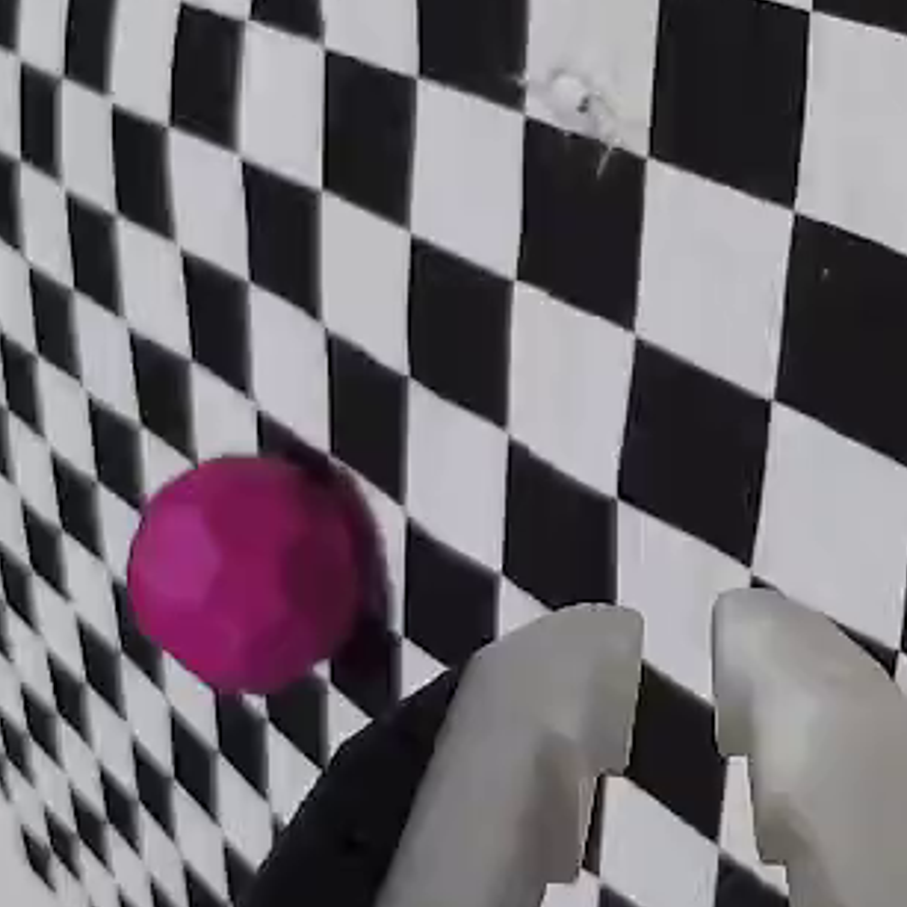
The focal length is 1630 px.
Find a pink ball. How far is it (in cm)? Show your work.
Position in the image: (252, 545)
Edges: (142, 524), (354, 622)
Span in pixels = sqrt((354 - 142)^2 + (622 - 524)^2) = 234 px
Real span ≈ 3.2 cm
Depth = focal length * real span / span in pixels = 1630 * 3.2 / 234 = 22.3 cm
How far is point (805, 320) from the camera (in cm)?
15.8
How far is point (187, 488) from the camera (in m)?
0.21
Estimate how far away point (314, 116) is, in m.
0.21
